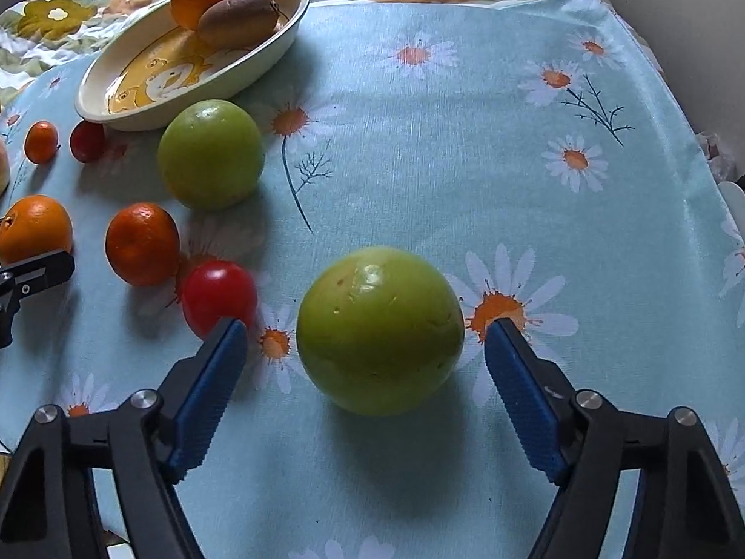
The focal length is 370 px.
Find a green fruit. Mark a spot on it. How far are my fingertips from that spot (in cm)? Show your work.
Where the fingertips would meet: at (366, 328), depth ≈ 12.9 cm
Green fruit: at (380, 320), depth ≈ 9.3 cm
Forward = object depth − fingertip depth = 9.3 − 12.9 = -3.6 cm
Right of the fingertips ≈ 0.3 cm
Down from the fingertips ≈ -1.2 cm
Total distance = √(forward² + right² + down²) = √((-3.6)² + 0.3² + (-1.2)²) = 3.8 cm
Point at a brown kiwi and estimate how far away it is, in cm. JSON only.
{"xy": [239, 22], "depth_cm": 22.7}
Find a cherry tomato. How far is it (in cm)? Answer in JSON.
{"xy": [218, 289], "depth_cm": 13.0}
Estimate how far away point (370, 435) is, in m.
0.120
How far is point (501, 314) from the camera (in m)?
0.139
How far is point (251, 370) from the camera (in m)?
0.137
